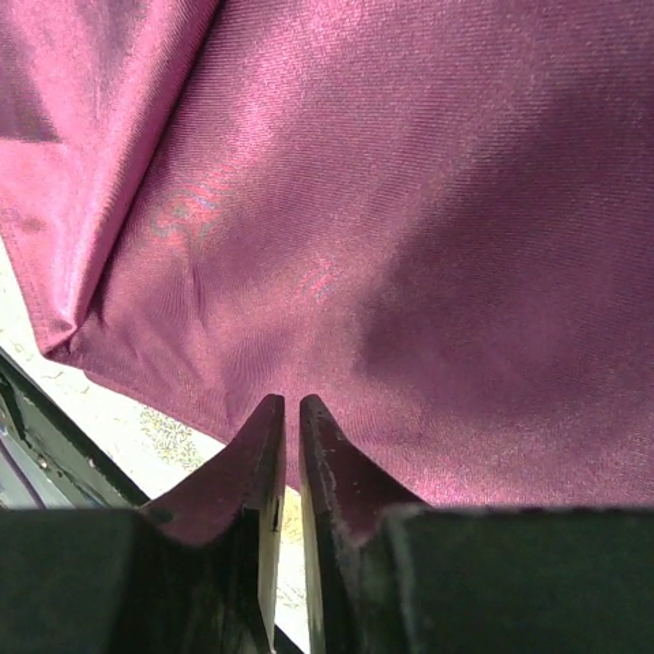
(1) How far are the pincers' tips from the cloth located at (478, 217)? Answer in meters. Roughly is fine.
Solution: 0.07 m
